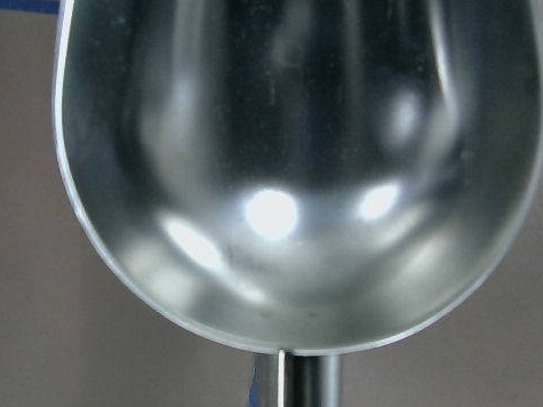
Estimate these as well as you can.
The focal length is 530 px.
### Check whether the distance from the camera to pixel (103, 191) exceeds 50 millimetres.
yep

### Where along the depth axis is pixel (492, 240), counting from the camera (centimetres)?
11.3 centimetres

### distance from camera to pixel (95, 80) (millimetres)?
108 millimetres

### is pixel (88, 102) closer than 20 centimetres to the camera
yep

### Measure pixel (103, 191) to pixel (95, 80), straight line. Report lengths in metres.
0.023 metres

